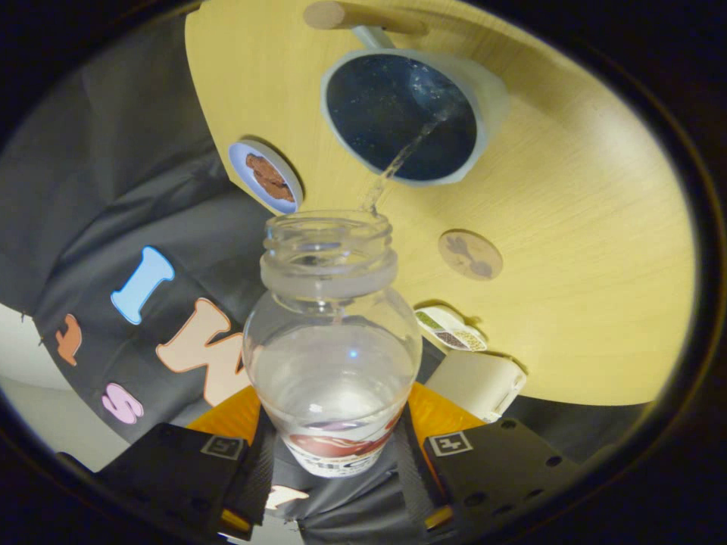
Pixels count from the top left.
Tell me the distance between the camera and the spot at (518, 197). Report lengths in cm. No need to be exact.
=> About 16 centimetres.
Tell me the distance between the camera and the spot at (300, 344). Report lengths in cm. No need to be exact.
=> About 7 centimetres.
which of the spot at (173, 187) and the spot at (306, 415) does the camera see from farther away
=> The spot at (173, 187).
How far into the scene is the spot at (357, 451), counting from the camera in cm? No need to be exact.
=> About 8 centimetres.
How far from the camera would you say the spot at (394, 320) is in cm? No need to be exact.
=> About 8 centimetres.
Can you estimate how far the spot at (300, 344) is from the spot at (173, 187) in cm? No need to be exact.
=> About 94 centimetres.
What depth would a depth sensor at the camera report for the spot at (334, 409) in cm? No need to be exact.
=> About 7 centimetres.
